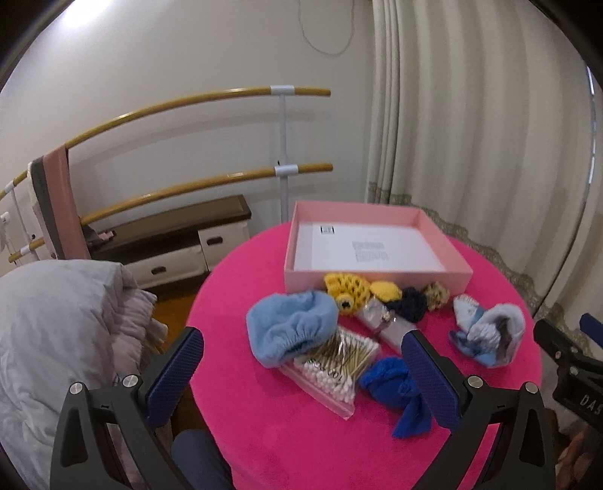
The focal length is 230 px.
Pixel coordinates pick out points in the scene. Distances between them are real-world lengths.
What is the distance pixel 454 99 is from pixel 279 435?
5.074ft

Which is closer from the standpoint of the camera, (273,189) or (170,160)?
(170,160)

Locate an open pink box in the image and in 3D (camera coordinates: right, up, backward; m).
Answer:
[377,277], at (0.128, -0.025, -0.393)

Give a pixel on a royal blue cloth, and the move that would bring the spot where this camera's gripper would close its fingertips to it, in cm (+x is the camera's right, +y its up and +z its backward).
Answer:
[392, 385], offset (10.9, -11.3, -11.5)

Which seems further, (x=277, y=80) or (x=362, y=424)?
(x=277, y=80)

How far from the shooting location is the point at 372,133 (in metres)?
1.585

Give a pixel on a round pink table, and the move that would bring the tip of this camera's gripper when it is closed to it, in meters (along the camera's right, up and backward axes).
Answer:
[302,434], offset (-0.001, -0.172, -0.103)

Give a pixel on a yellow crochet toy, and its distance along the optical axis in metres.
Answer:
(345, 292), 0.372 metres

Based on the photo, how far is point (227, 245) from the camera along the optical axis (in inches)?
52.42

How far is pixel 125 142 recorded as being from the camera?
40.24 inches

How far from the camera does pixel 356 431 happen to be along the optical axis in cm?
23.2

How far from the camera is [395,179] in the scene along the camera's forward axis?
4.750 ft

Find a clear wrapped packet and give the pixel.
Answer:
[381,320]

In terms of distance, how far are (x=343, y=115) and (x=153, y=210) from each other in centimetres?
147.9

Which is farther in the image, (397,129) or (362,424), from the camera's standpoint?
(397,129)

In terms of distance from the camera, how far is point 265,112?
1.273m

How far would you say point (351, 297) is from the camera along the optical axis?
367mm

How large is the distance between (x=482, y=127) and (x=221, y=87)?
147.7cm

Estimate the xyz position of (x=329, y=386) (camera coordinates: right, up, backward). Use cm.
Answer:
(3.3, -15.2, -26.4)

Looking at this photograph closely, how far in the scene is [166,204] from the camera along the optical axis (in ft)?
4.443

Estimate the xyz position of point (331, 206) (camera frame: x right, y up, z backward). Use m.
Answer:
(0.080, 0.154, -0.634)

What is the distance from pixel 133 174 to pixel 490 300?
1803 mm

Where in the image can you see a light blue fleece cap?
[292,328]
